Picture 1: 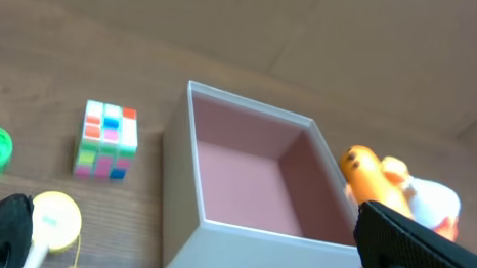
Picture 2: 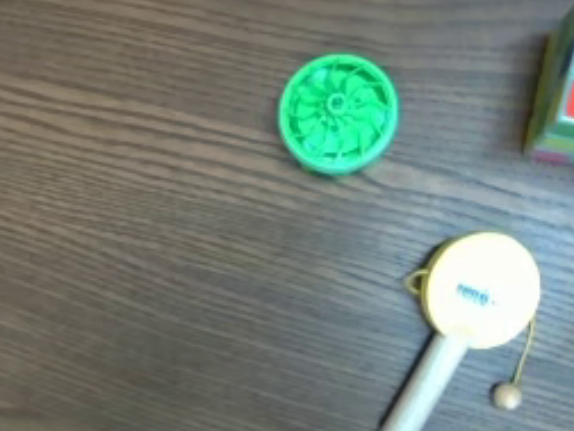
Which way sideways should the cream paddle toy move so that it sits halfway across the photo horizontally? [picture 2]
Left
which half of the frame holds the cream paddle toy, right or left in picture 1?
Left
